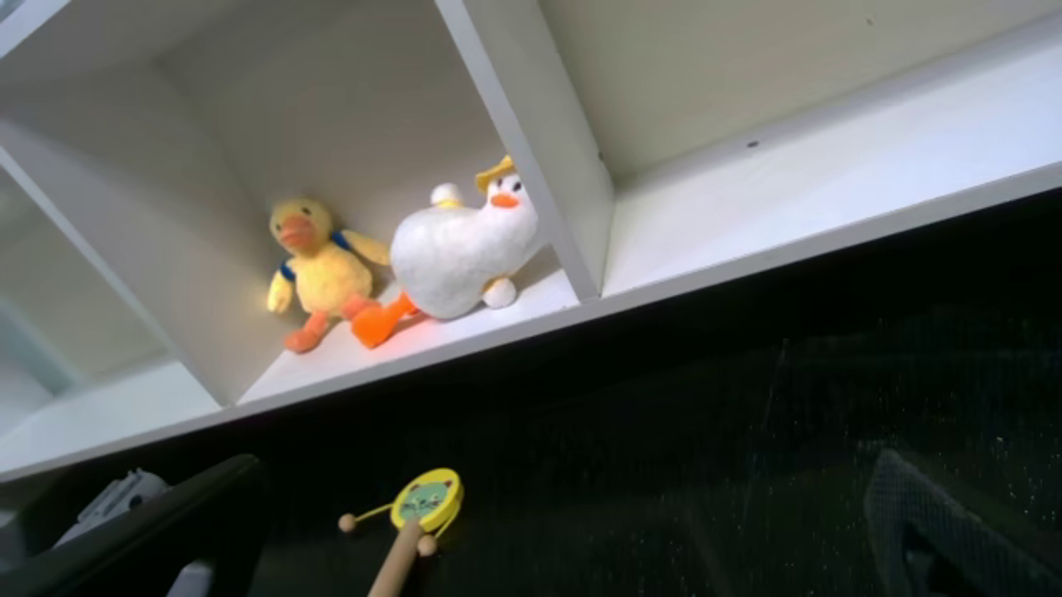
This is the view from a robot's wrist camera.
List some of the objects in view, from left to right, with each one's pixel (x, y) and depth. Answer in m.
- yellow plush duck: [324, 269], 0.468 m
- yellow rattle drum: [425, 508], 0.350 m
- white plush duck: [447, 257], 0.350 m
- white shelf unit: [666, 148], 0.462 m

